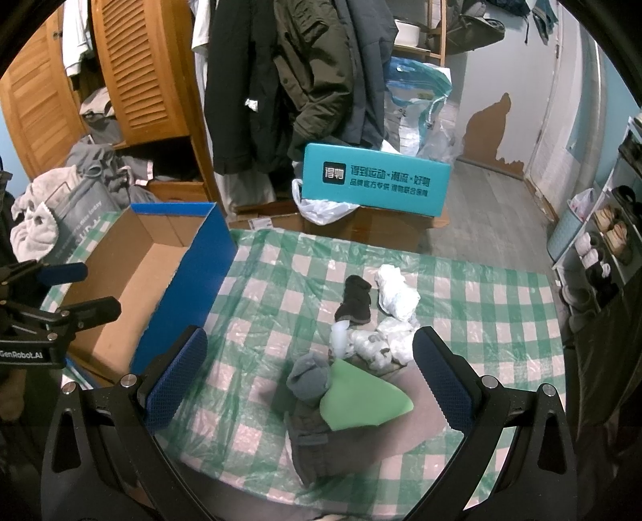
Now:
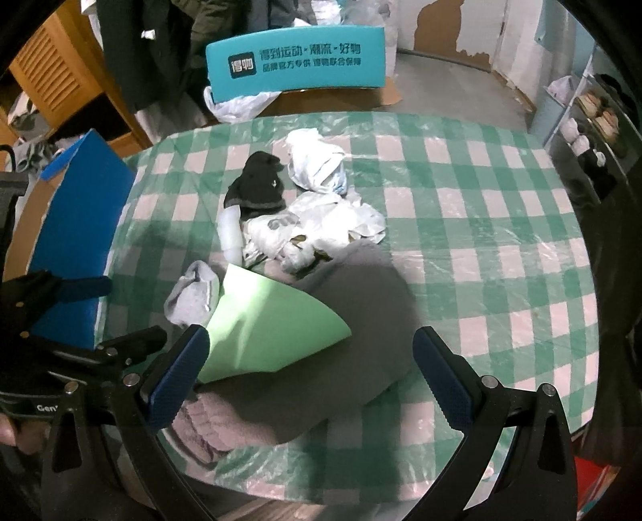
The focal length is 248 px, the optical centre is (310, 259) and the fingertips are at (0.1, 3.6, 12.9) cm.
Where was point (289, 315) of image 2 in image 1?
[385, 396]
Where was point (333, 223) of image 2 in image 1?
[407, 343]
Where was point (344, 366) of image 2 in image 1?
[404, 426]
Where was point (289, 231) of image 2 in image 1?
[380, 345]
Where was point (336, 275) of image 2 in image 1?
[405, 376]
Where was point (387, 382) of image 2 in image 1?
[422, 440]
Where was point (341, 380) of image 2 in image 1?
[402, 434]
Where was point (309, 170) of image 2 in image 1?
[397, 305]
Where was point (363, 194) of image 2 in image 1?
[421, 321]
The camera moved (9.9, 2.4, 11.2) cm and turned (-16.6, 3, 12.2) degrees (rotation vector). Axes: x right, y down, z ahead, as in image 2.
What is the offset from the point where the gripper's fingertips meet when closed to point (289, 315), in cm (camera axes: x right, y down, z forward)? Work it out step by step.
Same point in image 1: (385, 396)
Lens distortion: too large to triangulate
Depth ≈ 14.3 cm
Right of the camera = (x - centre x) · depth / focal length = (289 - 310) · 14.3 / 248 = -1.2 cm
Down from the camera = (y - centre y) · depth / focal length = (315 - 259) · 14.3 / 248 = 3.2 cm
From the fingertips = (right, down, depth) - fingertips = (-1.2, 3.2, 14.3) - (0.1, 3.6, 12.9) = (-1.3, -0.4, 1.4) cm
Between the fingers? maybe
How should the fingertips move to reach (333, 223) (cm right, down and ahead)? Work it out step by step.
Same point in image 1: (407, 343)
Lens distortion: too large to triangulate
Depth ≈ 19.0 cm
Right of the camera = (x - centre x) · depth / focal length = (333 - 310) · 19.0 / 248 = 1.8 cm
Down from the camera = (y - centre y) · depth / focal length = (223 - 259) · 19.0 / 248 = -2.8 cm
From the fingertips = (right, down, depth) - fingertips = (1.8, -2.8, 19.0) - (0.1, 3.6, 12.9) = (1.7, -6.4, 6.1) cm
Between the fingers? no
